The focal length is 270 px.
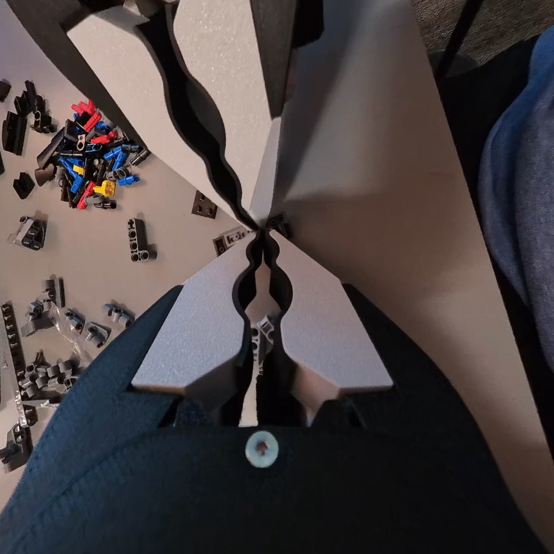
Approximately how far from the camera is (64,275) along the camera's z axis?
20.7 cm

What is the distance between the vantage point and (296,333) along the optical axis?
3.08 inches

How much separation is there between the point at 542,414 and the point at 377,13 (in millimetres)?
253

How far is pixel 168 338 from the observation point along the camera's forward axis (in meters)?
0.075

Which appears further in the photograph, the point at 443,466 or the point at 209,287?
the point at 209,287

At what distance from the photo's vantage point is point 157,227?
18.2 centimetres

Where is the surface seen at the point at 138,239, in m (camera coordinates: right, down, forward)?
(-0.095, -0.026, 0.178)

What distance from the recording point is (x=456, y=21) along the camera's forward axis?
76.5 cm

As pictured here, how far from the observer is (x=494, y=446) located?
13.8 centimetres

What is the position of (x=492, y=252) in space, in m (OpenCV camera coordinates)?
(0.140, -0.017, 0.185)

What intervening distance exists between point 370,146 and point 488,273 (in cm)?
8.5

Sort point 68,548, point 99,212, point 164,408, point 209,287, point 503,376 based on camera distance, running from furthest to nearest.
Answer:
point 99,212 > point 503,376 > point 209,287 > point 164,408 > point 68,548

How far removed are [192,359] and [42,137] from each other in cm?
26.0

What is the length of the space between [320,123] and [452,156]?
6.9 cm

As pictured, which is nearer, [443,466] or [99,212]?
[443,466]

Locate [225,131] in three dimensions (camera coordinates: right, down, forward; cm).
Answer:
(-2.0, -5.4, 9.6)

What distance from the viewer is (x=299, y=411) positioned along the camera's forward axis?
16.1cm

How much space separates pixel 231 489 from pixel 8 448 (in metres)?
0.298

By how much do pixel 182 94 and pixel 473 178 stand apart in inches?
8.15

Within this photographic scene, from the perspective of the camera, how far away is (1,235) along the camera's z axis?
0.737 feet

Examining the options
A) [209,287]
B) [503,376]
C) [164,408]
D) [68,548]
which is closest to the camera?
[68,548]

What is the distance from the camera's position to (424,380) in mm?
68

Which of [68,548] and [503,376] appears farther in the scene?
[503,376]
